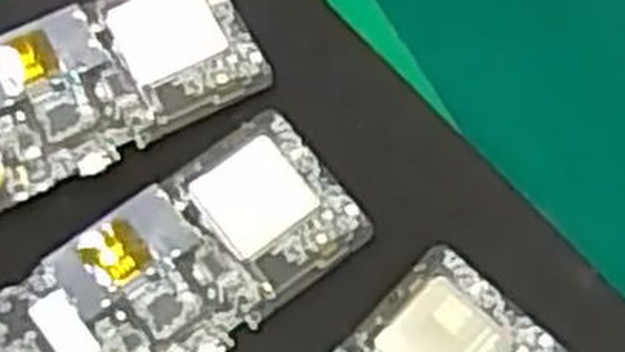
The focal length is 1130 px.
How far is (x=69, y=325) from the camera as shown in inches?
17.69

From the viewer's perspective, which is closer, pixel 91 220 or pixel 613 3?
pixel 91 220

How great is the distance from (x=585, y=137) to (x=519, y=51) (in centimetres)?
5.0

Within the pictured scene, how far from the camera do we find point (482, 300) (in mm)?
458

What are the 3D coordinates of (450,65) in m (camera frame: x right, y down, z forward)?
(0.062, -0.049, 0.507)

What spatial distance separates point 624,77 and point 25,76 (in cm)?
26.4

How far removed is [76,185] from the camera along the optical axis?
0.470 metres

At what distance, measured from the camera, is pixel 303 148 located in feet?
1.576

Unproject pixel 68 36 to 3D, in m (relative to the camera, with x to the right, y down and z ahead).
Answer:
(-0.106, -0.061, 0.489)

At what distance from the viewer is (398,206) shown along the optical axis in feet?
1.549

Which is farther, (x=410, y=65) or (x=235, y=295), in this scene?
(x=410, y=65)

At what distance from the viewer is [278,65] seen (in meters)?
0.494

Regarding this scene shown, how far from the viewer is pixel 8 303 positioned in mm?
452

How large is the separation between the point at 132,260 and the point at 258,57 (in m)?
0.105

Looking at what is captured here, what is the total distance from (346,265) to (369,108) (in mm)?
72

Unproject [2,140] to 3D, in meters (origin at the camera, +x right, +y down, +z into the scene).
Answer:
(-0.131, -0.015, 0.476)

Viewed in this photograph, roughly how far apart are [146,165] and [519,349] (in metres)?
0.171

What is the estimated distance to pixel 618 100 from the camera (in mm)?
502

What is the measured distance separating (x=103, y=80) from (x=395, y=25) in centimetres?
13.4

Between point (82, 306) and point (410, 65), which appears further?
point (410, 65)

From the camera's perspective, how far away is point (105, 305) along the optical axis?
45.2 cm
